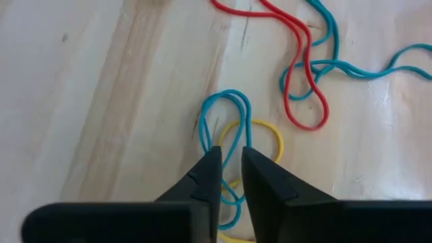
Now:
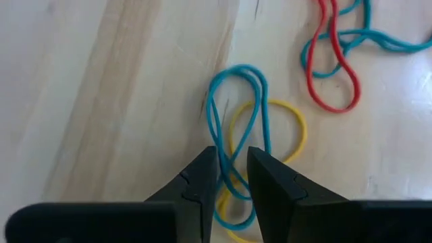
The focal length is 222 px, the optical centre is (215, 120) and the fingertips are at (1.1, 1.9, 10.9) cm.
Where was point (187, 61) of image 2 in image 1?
[183, 85]
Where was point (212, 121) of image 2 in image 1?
[204, 137]
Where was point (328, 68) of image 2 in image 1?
[302, 92]
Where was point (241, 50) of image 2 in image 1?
[230, 76]
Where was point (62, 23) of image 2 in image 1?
[74, 51]
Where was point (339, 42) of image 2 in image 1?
[312, 69]
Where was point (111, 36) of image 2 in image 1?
[118, 62]
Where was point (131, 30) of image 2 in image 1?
[136, 57]
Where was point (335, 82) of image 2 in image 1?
[308, 104]
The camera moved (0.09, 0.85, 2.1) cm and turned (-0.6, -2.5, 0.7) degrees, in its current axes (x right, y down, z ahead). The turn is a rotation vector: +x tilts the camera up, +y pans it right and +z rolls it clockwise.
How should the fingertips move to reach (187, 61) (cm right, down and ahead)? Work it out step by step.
Same point in image 1: (183, 85)
Lens distortion: small
With the camera's turn undone = (183, 85) rotated by (0.6, 2.5, -0.7) degrees = (192, 83)
Disparity in y = 83 - 61 = 22 px
Pixels from centre = 83 - 120 = -37 px
Depth = (focal length × move down - pixels from centre × move ahead) / disparity = (222 × 0.85 - (-37) × 2.1) / 22 = (188.7 - (-77.7)) / 22 = 266.4 / 22 = 12.1 cm
Right of the camera = (x - centre x) × depth / focal length = (187 - 215) × 12.1 / 222 = -1.5 cm
Down from the camera = (y - centre y) × depth / focal length = (61 - 120) × 12.1 / 222 = -3.2 cm
Offset = (right, down, depth) - fingertips = (-1.5, -3.2, 12.1) - (1.1, 1.9, 10.9) = (-2.6, -5.1, 1.2) cm
If I closed now, would that point be between the fingertips? no
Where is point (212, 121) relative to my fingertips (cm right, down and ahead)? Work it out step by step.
Same point in image 1: (204, 137)
Lens distortion: small
With the camera's turn undone = (204, 137) rotated by (0.6, 2.5, -0.7) degrees = (214, 135)
Disparity in y = 135 - 121 = 14 px
Pixels from centre = 135 - 120 = 15 px
Depth = (focal length × move down - pixels from centre × move ahead) / disparity = (222 × 0.85 - 15 × 2.1) / 14 = (188.7 - 31.5) / 14 = 157.2 / 14 = 11.2 cm
Right of the camera = (x - centre x) × depth / focal length = (212 - 215) × 11.2 / 222 = -0.2 cm
Down from the camera = (y - centre y) × depth / focal length = (121 - 120) × 11.2 / 222 = 0.1 cm
Offset = (right, down, depth) - fingertips = (-0.2, 0.1, 11.2) - (1.1, 1.9, 10.9) = (-1.3, -1.8, 0.3) cm
If I closed now, would that point be between the fingertips? maybe
